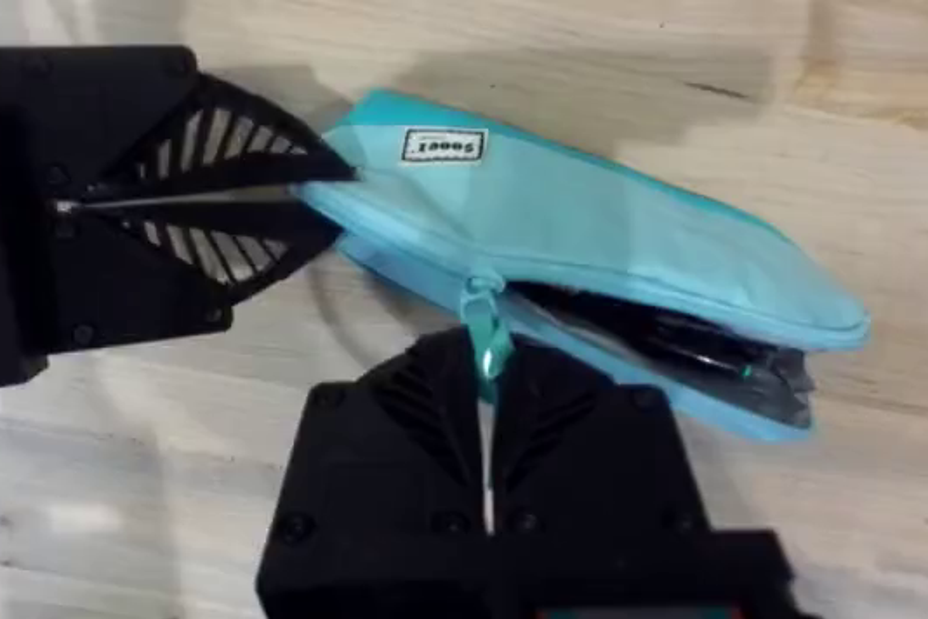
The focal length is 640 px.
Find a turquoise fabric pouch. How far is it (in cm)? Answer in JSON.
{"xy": [576, 254], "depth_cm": 21.4}
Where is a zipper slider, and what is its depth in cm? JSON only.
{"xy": [487, 331], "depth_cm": 19.2}
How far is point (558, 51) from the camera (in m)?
0.29
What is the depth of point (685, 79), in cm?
29.0
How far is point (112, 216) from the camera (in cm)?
18.8
